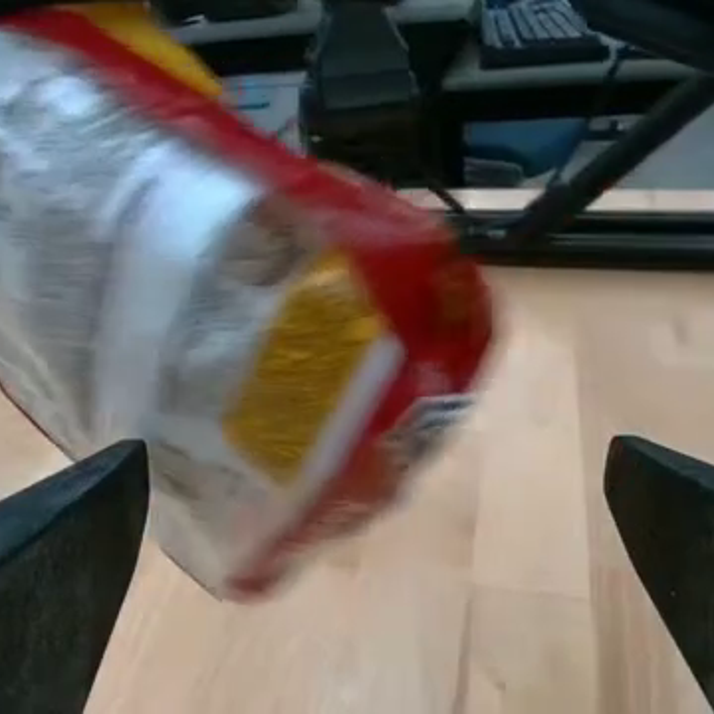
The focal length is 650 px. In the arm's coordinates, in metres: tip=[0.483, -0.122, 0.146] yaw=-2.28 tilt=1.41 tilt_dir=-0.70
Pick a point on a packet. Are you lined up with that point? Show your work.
Packet: at (179, 298)
Going straight down, the gripper lands at: (381, 475)
Gap right in the image: about -0.026 m
Gap up in the image: about -0.008 m, ignoring height (the point only appears above the landing spot because of the viewpoint)
Image right, in the arm's axes = (cos(yaw), sin(yaw)) = (cos(-2.28), sin(-2.28)) = (-0.651, -0.759)
Image up, in the arm's axes = (-sin(yaw), cos(yaw)) = (0.759, -0.651)
Move = gap right * image right + gap up * image up = -0.026 * (-0.651, -0.759) + (-0.008) * (0.759, -0.651) = (0.011, 0.025) m
Target = tip + move = (0.483, -0.122) + (0.011, 0.025) = (0.494, -0.097) m
Length of the move = sqrt(0.011^2 + 0.025^2) = 0.027 m
Lined up (within 0.02 m)? 0.027 >= 0.02, so no
